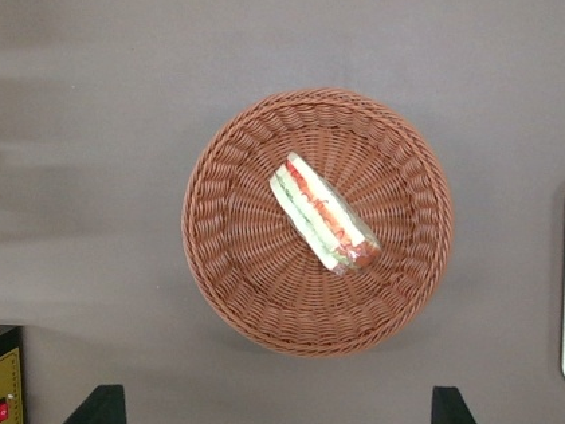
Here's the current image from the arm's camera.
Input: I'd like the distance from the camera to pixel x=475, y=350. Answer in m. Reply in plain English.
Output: From the viewpoint of this photo, pixel x=475, y=350 is 0.615 metres away.
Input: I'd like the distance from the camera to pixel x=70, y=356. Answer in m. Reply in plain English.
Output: From the viewpoint of this photo, pixel x=70, y=356 is 0.662 metres away.
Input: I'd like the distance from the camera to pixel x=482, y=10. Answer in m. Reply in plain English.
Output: From the viewpoint of this photo, pixel x=482, y=10 is 0.578 metres away.
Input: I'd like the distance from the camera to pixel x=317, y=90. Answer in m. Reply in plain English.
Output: From the viewpoint of this photo, pixel x=317, y=90 is 0.546 metres away.
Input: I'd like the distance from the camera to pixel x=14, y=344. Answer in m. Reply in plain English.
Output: From the viewpoint of this photo, pixel x=14, y=344 is 0.645 metres away.
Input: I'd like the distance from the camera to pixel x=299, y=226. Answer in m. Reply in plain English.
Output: From the viewpoint of this photo, pixel x=299, y=226 is 0.527 metres away.
